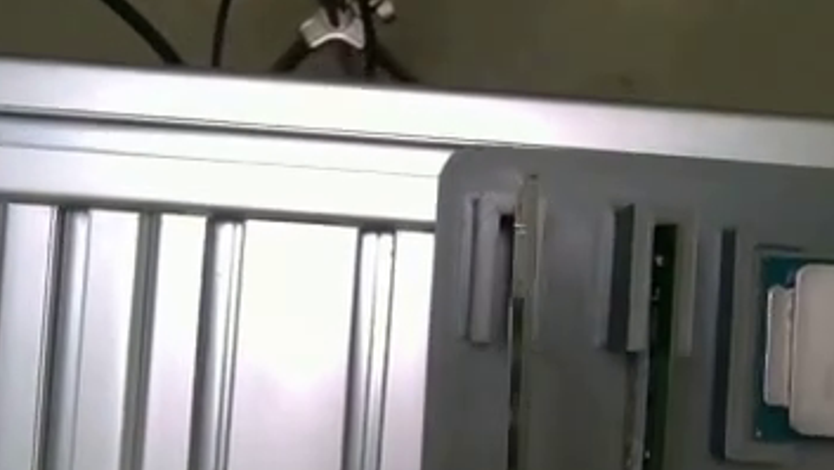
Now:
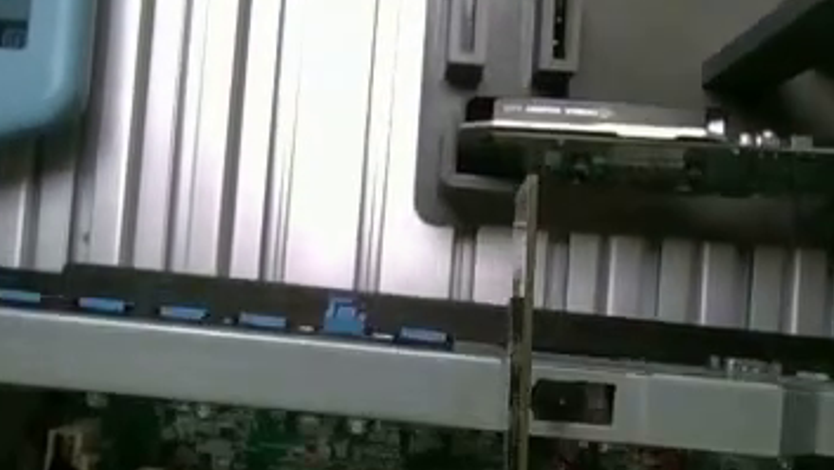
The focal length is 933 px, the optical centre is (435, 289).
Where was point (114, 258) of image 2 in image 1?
out of view
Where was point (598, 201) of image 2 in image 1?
out of view
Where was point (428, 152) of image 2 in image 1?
out of view
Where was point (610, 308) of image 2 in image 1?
out of view
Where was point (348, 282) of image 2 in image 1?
out of view
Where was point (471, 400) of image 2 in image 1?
out of view
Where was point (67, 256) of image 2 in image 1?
out of view
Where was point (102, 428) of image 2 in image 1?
out of view
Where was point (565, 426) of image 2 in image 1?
out of view
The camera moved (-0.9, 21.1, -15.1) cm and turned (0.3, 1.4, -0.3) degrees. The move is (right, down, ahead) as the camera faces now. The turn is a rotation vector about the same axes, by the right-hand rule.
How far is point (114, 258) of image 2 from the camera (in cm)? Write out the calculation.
In image 1: out of view, so can't triangulate
Estimated depth ≈ 38.0 cm
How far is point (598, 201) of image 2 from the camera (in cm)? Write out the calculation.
In image 1: out of view, so can't triangulate
Estimated depth ≈ 39.2 cm
